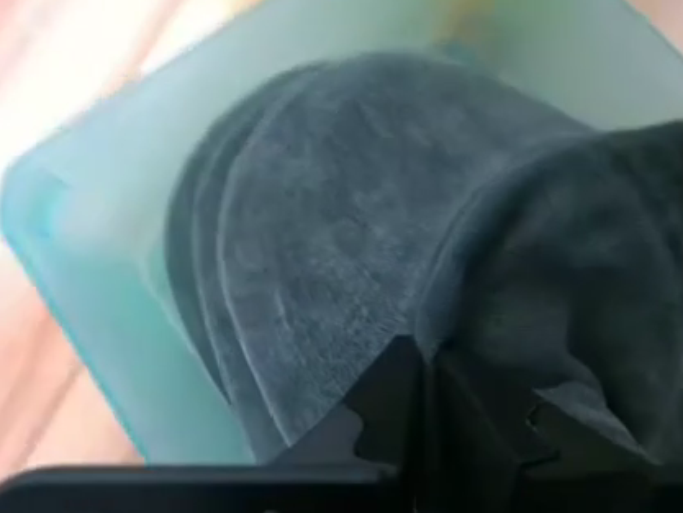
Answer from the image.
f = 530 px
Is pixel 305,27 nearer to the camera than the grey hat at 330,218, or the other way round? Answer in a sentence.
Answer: Checking the grey hat at 330,218 against pixel 305,27, the one with less depth is the grey hat at 330,218.
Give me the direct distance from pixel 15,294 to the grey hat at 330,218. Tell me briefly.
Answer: Straight-line distance, pixel 15,294 to the grey hat at 330,218: 157 mm.
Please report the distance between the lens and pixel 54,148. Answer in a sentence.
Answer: Pixel 54,148 sits 240 mm from the camera.
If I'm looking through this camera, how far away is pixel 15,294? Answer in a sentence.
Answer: From the lens, pixel 15,294 is about 226 mm away.
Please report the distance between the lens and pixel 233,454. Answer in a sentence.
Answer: Looking through the camera, pixel 233,454 is about 202 mm away.
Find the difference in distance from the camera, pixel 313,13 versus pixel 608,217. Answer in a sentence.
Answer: The depth gap between pixel 608,217 and the farther pixel 313,13 is 134 mm.
